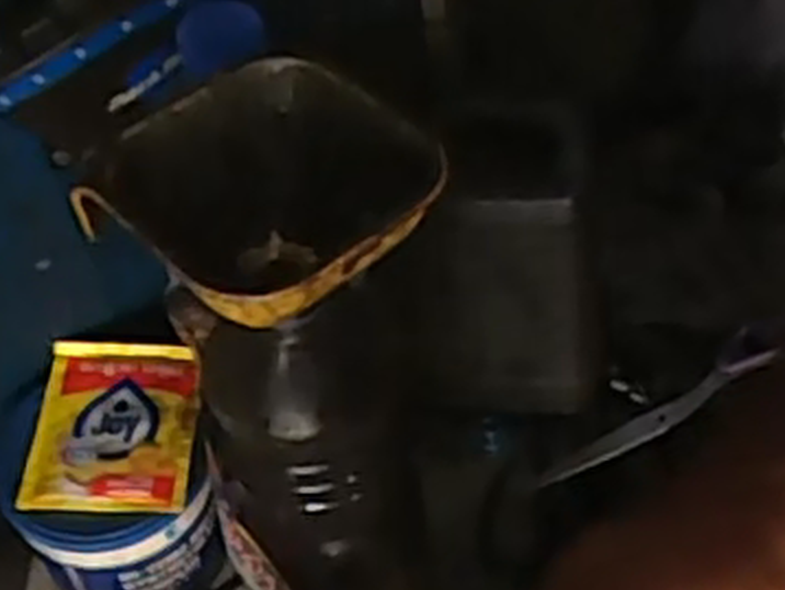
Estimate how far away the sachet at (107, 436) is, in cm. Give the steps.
Edges: (32, 436), (197, 436)
Physical size ≈ 8.0 cm
Size in the image = 197 - 32 = 165 px
Focal length ≈ 1240 px
Distance from the camera = focal length * physical size / size in the image = 1240 * 8.0 / 165 = 60.1 cm
